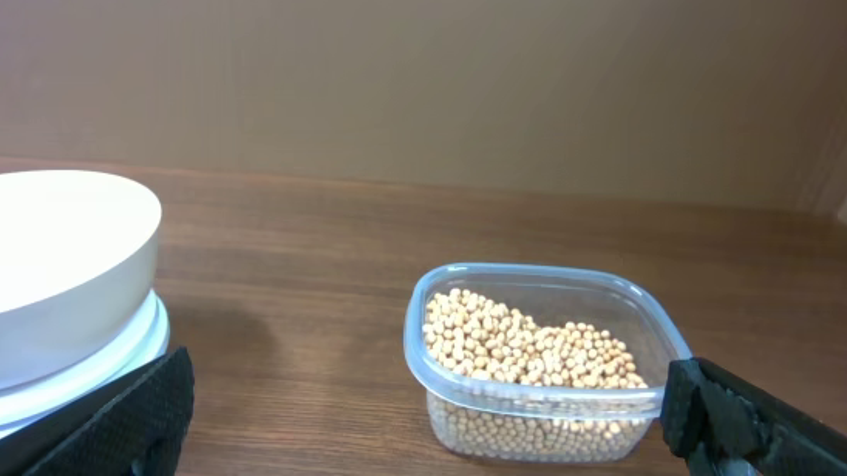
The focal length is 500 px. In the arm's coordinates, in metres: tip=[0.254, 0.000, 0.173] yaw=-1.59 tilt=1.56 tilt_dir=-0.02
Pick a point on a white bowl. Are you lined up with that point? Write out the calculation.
White bowl: at (51, 229)
Going straight down, the gripper lands: below the picture
Gap right in the picture ≈ -0.264 m
Gap up in the picture ≈ 0.234 m
Picture right, in the arm's axes = (cos(yaw), sin(yaw)) = (cos(-1.59), sin(-1.59)) = (-0.019, -1.000)
Picture up, in the arm's axes = (-sin(yaw), cos(yaw)) = (1.000, -0.019)
Move = gap right × picture right + gap up × picture up = -0.264 × (-0.019, -1.000) + 0.234 × (1.000, -0.019) = (0.239, 0.260) m
Target = tip + move = (0.254, 0.000) + (0.239, 0.260) = (0.493, 0.260) m
Length of the move = √(0.239² + 0.260²) = 0.353 m
Lined up (within 0.02 m)? 0.353 ≥ 0.02, so no
